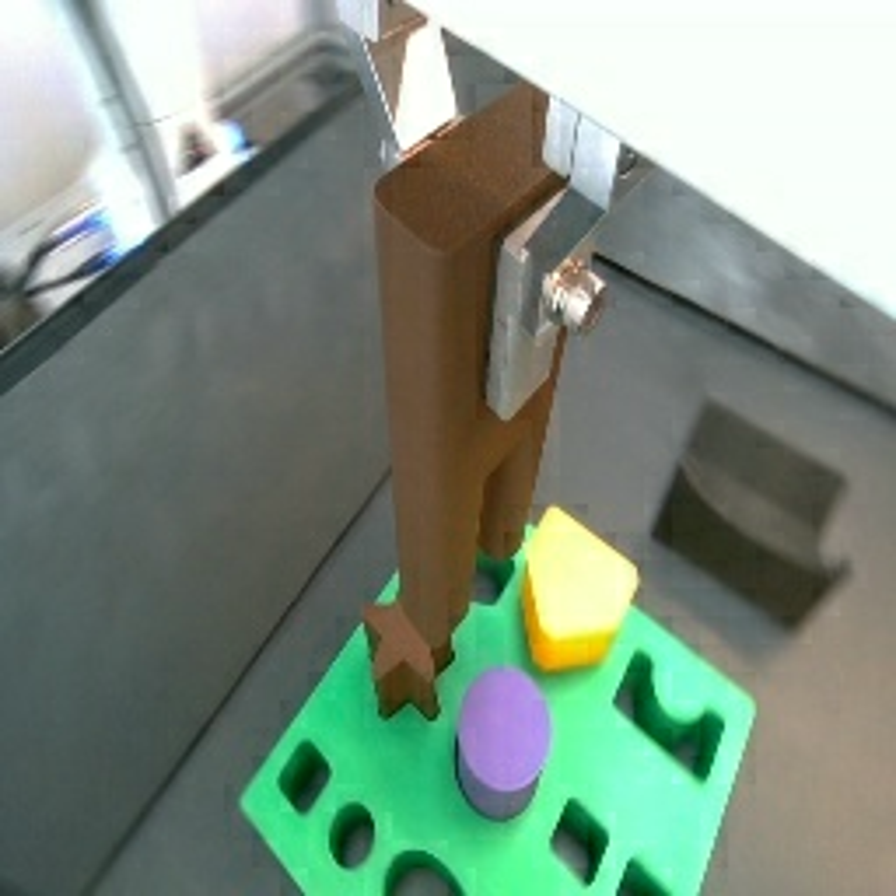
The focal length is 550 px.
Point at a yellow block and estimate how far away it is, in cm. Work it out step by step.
Location: (575, 596)
Edges: (526, 589), (635, 589)
Apparent span = 635 - 526 = 109 px
True span ≈ 6.5 cm
Distance from the camera = focal length · true span / apparent span = 550 · 6.5 / 109 = 32.8 cm
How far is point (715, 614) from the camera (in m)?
0.426
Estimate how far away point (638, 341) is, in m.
0.568
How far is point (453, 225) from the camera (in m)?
0.116
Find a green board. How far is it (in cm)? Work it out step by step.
Location: (649, 743)
Edges: (292, 724), (750, 724)
Apparent span = 750 - 292 = 458 px
True span ≈ 28.6 cm
Distance from the camera = focal length · true span / apparent span = 550 · 28.6 / 458 = 34.3 cm
